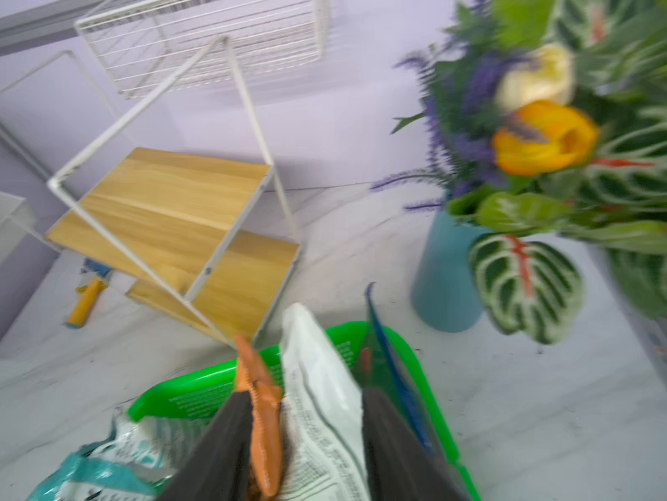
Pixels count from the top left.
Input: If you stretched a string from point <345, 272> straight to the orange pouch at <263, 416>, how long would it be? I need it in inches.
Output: It's about 11in.
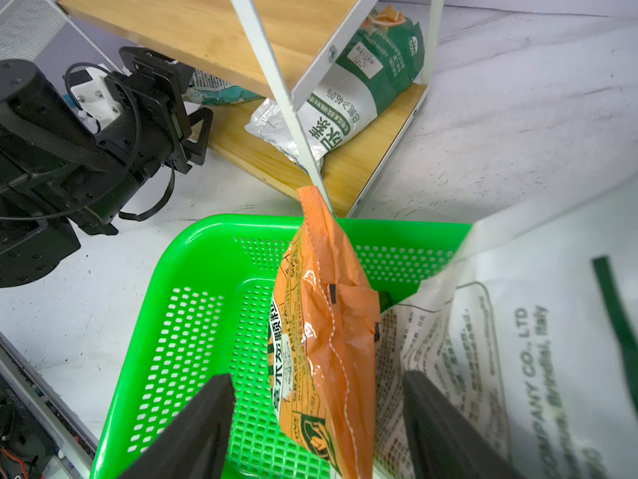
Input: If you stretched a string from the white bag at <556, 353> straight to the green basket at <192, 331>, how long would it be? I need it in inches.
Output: It's about 12in.
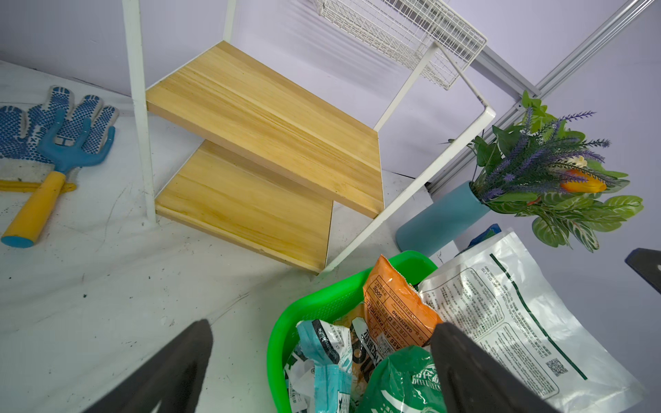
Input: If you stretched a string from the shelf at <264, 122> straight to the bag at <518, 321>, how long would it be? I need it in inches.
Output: It's about 16in.
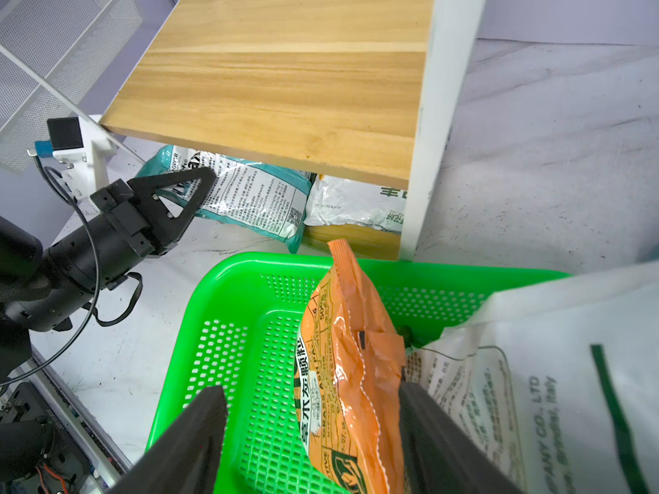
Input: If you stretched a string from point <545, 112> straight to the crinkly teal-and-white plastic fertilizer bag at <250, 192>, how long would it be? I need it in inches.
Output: It's about 15in.
